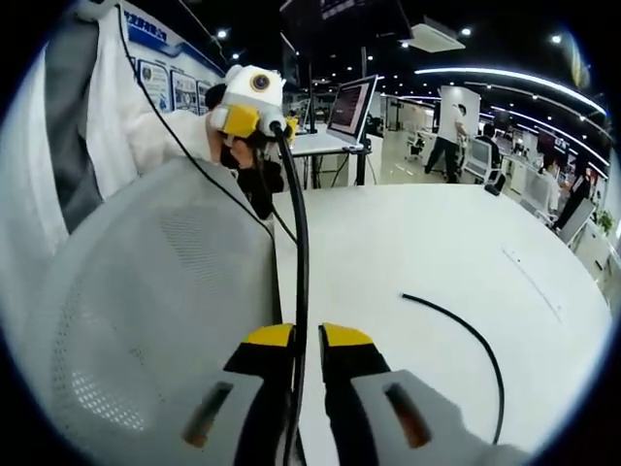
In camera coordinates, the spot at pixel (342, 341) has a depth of 0.09 meters.
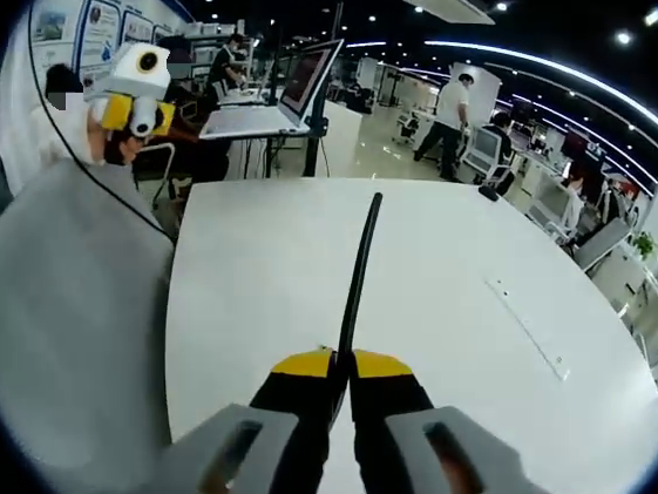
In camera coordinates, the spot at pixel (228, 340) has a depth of 0.28 meters.
